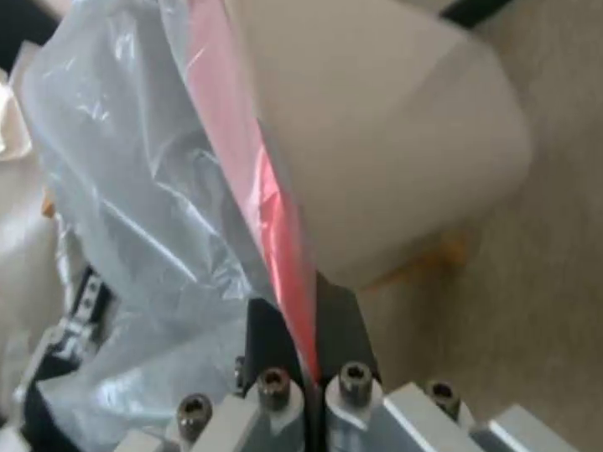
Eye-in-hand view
Operator: Looking at this photo, what's the depth of the spot at <549, 44>, in centimeters? Tell me briefly.
Robot: The spot at <549, 44> sits about 63cm away.
Operator: What's the depth of the spot at <518, 200> in this frame, in centimeters? Tell me briefly.
Robot: The spot at <518, 200> sits about 58cm away.
Operator: Straight-line distance, the spot at <549, 44> to the spot at <496, 33>, in centimeters? Tell me briefly.
Robot: roughly 9cm
Operator: Depth reading at the spot at <492, 306>, in centimeters? Tell me briefly.
Robot: It's 55cm away.
